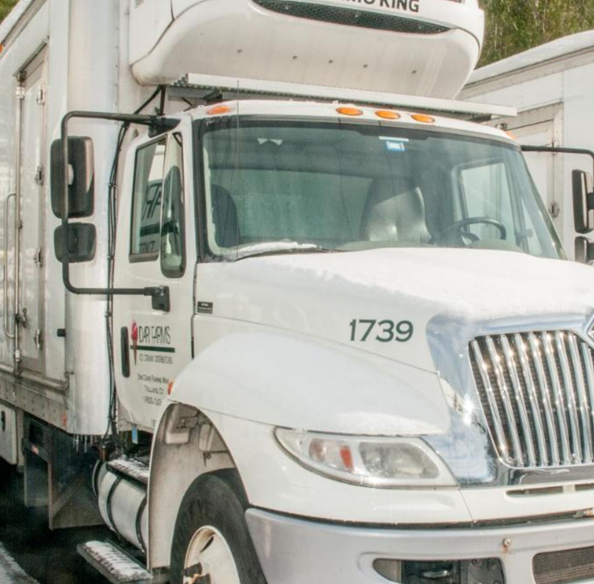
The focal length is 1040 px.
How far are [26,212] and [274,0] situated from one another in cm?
254

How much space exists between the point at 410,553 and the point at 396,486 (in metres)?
0.23

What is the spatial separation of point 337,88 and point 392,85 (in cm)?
58

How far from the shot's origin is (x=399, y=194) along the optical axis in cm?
512

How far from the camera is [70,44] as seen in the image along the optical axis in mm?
6043

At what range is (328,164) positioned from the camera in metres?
5.11

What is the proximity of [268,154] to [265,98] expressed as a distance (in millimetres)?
890

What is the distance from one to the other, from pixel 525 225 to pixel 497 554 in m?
2.23

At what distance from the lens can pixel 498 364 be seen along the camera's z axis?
3.76 meters

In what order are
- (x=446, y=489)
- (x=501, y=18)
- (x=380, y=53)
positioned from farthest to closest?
1. (x=501, y=18)
2. (x=380, y=53)
3. (x=446, y=489)

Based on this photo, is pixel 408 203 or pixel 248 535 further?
pixel 408 203

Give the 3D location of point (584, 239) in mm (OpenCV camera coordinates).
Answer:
(1743, -321, 6243)

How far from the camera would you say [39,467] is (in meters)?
7.31

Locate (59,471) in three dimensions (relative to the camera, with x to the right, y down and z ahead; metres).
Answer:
(-1.51, 1.15, 6.70)

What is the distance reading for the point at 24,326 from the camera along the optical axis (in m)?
7.31

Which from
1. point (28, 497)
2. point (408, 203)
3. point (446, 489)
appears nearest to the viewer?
point (446, 489)

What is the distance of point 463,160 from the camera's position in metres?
5.37

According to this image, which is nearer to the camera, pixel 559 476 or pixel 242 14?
pixel 559 476

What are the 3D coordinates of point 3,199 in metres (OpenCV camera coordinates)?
(-2.23, -0.70, 8.04)

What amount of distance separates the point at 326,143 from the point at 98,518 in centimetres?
317

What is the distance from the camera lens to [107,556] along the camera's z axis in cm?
543

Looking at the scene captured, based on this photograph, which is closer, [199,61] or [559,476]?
[559,476]

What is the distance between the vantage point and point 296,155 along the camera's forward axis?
16.7ft
